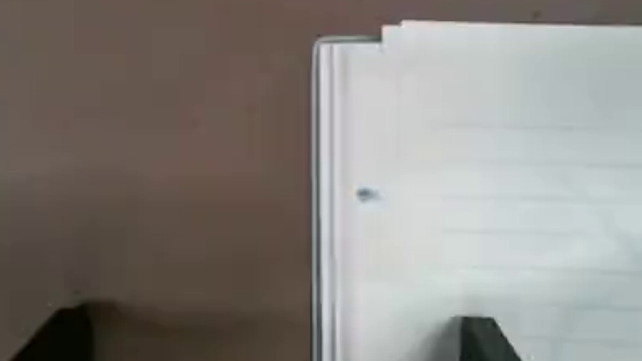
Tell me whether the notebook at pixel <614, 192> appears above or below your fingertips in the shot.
In the shot, the notebook at pixel <614, 192> is above the fingertips.

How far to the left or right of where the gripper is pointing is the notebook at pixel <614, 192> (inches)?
Estimate: 3.0 in to the right.

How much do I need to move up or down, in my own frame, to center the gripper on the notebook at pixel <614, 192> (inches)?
Just 1.4 in up.

